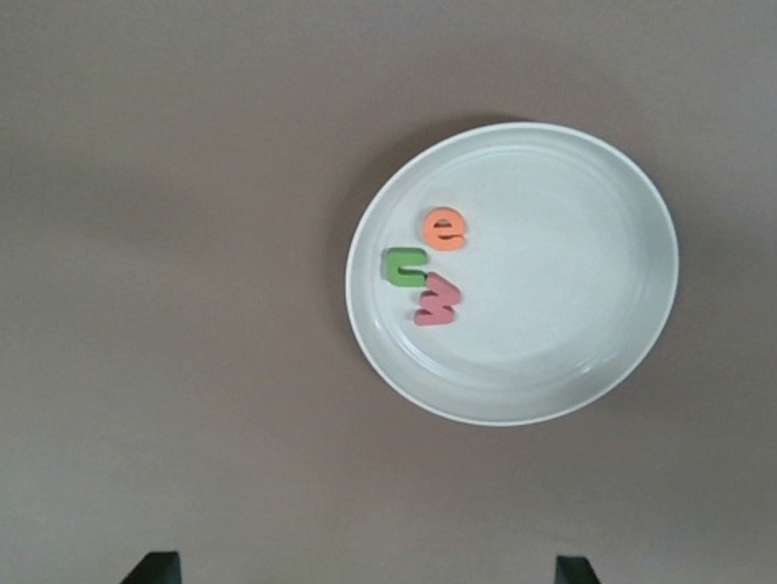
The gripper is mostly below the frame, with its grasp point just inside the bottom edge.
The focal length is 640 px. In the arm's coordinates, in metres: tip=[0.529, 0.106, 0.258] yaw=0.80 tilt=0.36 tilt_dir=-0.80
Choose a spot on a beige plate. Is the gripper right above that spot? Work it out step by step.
Beige plate: at (608, 353)
Spot straight below the gripper: (396, 248)
Error right in the picture ≈ 0.137 m
Error up in the picture ≈ -0.073 m
Picture right, in the arm's axes = (cos(yaw), sin(yaw)) = (cos(0.80), sin(0.80)) = (0.697, 0.717)
Picture up, in the arm's axes = (-sin(yaw), cos(yaw)) = (-0.717, 0.697)
Move = error right × picture right + error up × picture up = 0.137 × (0.697, 0.717) + (-0.073) × (-0.717, 0.697) = (0.148, 0.047) m
Goal = tip + move = (0.529, 0.106) + (0.148, 0.047) = (0.677, 0.153) m
Length of the move = √(0.148² + 0.047²) = 0.155 m
Lined up (within 0.02 m)? 0.155 ≥ 0.02, so no
